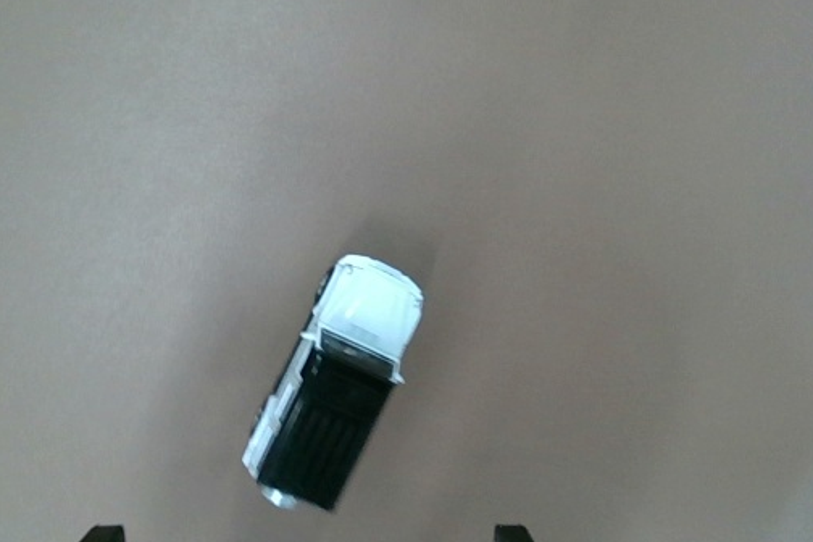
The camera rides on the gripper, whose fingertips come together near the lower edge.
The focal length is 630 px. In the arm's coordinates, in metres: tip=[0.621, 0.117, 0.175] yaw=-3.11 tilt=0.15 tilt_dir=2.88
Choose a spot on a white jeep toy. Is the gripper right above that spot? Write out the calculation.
White jeep toy: pixel (331, 387)
Where the gripper would land: (288, 394)
Offset right in the picture: about 0.020 m
Offset up in the picture: about 0.003 m
Picture right, in the arm's axes = (cos(yaw), sin(yaw)) = (cos(-3.11), sin(-3.11)) = (-1.000, -0.032)
Picture up, in the arm's axes = (-sin(yaw), cos(yaw)) = (0.032, -1.000)
Move = offset right * picture right + offset up * picture up = 0.020 * (-1.000, -0.032) + 0.003 * (0.032, -1.000) = (-0.020, -0.004) m
New position = tip + move = (0.621, 0.117) + (-0.020, -0.004) = (0.601, 0.113) m
Length of the move = sqrt((-0.020)^2 + (-0.004)^2) = 0.02040 m
Lined up (within 0.02 m)? 0.02040 >= 0.02, so no
